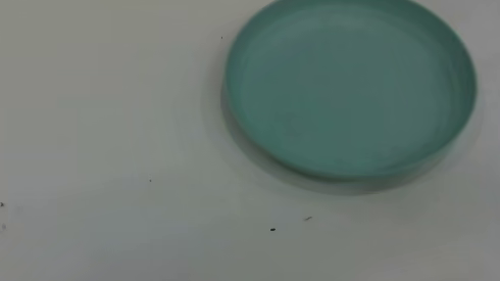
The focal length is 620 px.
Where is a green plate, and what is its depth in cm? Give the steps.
Pixel: (349, 82)
Edge pixels: (225, 82), (476, 82)
Size in the image = 476 - 225 = 251 px
Physical size ≈ 20.4 cm
Depth = focal length × physical size / size in the image = 620 × 20.4 / 251 = 50.4 cm
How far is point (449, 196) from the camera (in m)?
0.48
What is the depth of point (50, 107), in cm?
53.8
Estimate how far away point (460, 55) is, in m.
0.53
